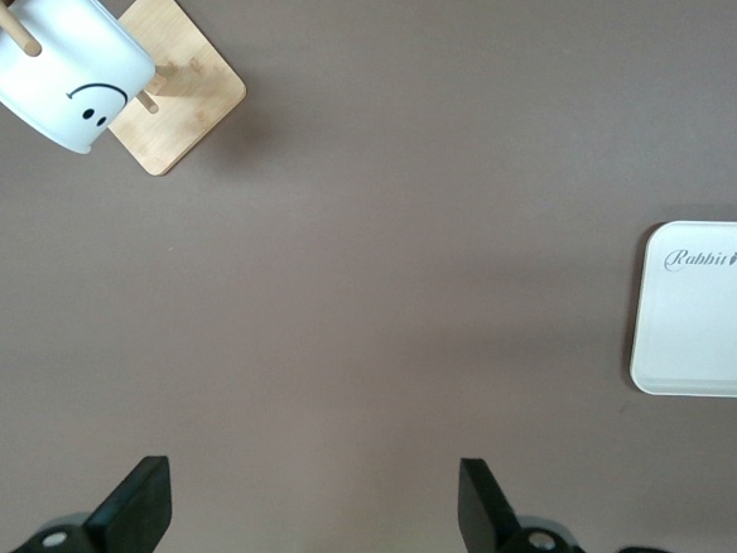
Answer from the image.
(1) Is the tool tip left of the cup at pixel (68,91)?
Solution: no
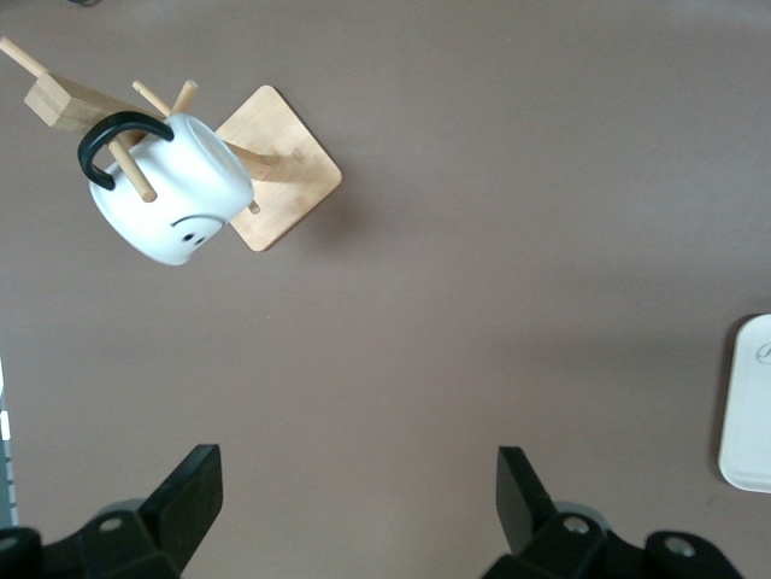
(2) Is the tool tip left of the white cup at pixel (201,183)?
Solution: no
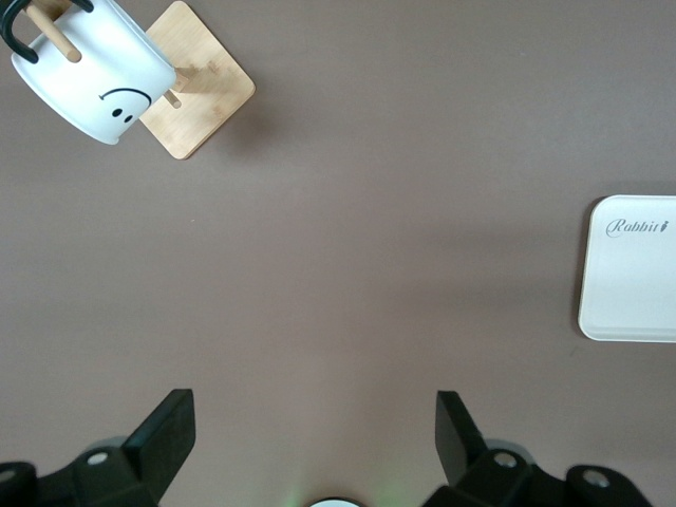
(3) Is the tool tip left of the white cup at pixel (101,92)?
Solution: no
